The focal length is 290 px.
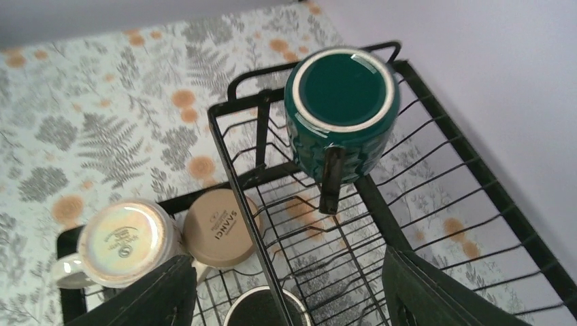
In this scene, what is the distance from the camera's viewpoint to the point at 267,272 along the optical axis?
186 mm

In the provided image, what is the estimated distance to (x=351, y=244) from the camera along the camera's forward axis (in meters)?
0.449

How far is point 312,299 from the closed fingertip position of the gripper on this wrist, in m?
0.352

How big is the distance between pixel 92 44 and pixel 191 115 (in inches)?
10.12

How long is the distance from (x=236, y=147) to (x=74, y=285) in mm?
286

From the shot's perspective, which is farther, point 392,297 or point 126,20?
point 126,20

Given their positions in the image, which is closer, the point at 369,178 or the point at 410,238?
the point at 369,178

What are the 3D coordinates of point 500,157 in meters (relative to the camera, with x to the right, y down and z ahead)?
(0.298, -0.012, 0.409)

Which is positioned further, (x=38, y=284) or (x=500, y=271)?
(x=500, y=271)

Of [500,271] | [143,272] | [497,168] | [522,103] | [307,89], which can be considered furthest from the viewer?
[500,271]

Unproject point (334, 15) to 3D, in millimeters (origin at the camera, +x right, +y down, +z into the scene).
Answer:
(103, -346, 671)

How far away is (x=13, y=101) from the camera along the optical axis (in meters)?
0.484

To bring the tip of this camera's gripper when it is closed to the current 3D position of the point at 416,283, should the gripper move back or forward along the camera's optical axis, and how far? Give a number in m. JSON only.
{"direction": "back", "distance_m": 0.020}

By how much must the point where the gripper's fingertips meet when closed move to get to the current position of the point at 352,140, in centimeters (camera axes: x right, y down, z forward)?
(3.9, -5.0, 9.7)

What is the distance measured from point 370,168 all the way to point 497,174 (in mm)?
295

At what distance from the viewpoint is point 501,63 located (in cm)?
36.7

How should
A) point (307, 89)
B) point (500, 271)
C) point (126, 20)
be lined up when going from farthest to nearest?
point (126, 20) → point (500, 271) → point (307, 89)

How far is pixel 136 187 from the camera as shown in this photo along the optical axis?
17.62 inches

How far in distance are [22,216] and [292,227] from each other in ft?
1.256

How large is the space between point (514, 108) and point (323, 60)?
12.12 inches

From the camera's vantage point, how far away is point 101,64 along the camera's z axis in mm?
541

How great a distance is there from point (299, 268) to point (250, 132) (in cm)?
24.4

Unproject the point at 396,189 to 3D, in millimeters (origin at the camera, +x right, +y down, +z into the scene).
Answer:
(186, 41, 510)

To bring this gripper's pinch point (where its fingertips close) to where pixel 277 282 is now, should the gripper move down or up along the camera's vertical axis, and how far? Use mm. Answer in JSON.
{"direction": "down", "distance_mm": 40}

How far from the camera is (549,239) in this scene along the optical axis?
15.04 inches

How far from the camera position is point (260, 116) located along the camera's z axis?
10.86 inches

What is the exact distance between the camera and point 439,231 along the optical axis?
1.590 ft
